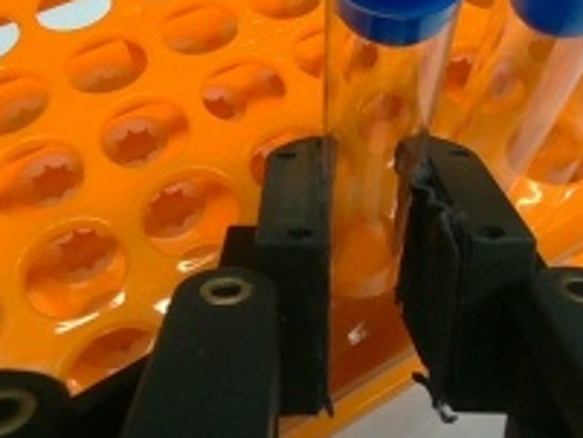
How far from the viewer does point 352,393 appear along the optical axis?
95mm

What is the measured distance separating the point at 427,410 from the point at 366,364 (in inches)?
2.40

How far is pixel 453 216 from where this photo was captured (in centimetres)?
7.8

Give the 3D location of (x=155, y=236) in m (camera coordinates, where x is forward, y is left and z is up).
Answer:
(0.118, 0.025, -0.003)

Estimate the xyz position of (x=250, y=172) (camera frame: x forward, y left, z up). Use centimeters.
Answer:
(12.4, 0.8, 0.9)

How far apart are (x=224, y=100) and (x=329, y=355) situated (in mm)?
71

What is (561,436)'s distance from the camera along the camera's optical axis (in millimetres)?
67

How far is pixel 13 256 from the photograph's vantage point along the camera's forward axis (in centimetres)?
11.4

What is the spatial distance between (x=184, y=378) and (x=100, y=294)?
56 mm

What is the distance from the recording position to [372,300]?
0.09m

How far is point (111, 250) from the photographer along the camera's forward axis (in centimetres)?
11.7

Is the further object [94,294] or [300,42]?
[300,42]

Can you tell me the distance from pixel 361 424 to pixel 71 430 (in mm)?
93

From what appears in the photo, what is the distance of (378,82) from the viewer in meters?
0.06

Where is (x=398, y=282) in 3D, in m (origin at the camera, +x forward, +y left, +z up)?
(0.092, -0.016, -0.009)

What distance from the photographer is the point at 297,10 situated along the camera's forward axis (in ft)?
0.50

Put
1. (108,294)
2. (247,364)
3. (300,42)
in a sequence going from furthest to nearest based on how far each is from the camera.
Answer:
(300,42)
(108,294)
(247,364)

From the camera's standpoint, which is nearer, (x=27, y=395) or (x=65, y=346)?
(x=27, y=395)

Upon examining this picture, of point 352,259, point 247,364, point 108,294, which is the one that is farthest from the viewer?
point 108,294

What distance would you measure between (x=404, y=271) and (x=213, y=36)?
0.271ft

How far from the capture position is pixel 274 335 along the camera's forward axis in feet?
0.22
